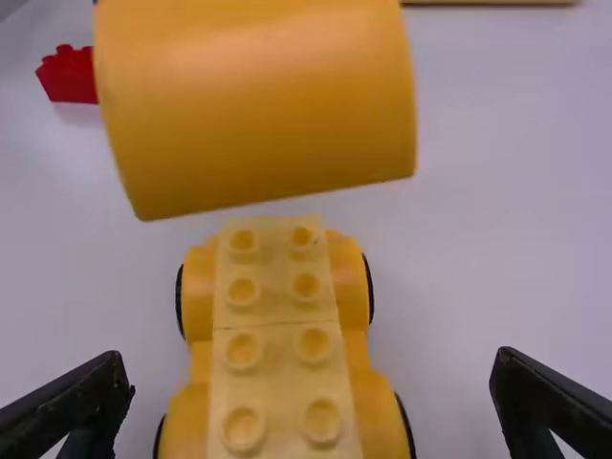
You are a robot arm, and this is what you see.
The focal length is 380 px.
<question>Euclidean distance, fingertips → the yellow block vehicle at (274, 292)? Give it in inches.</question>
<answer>0.9</answer>
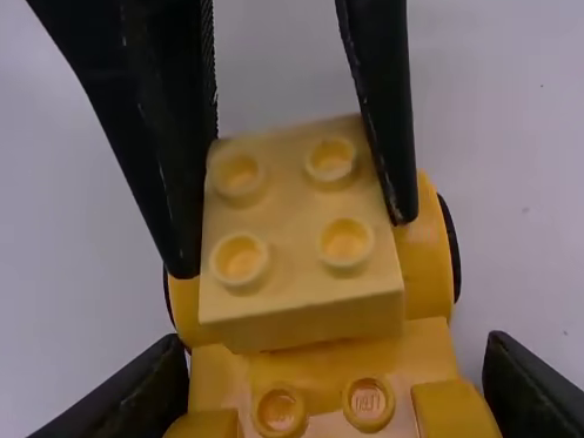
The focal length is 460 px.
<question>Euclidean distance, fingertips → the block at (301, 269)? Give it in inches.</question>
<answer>1.2</answer>
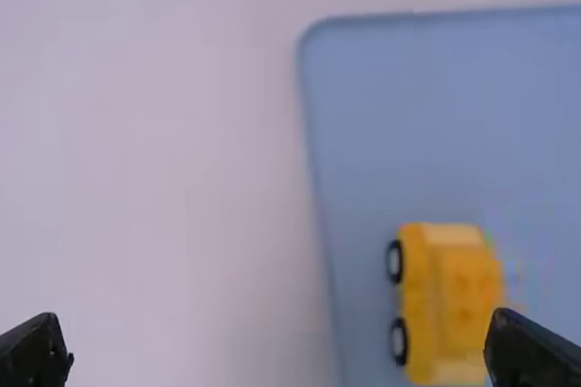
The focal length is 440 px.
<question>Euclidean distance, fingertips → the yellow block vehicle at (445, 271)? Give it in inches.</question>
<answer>6.7</answer>
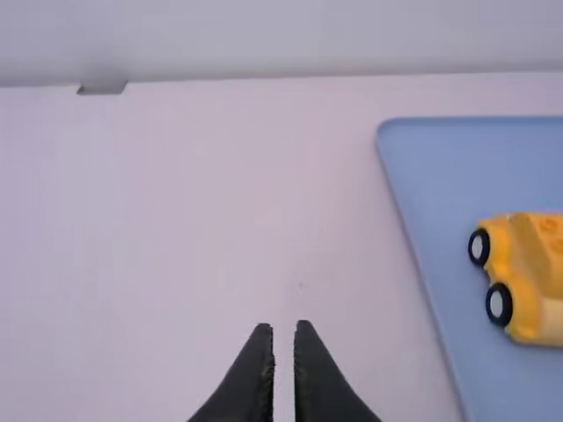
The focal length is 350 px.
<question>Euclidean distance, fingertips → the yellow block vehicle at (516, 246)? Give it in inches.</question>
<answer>8.5</answer>
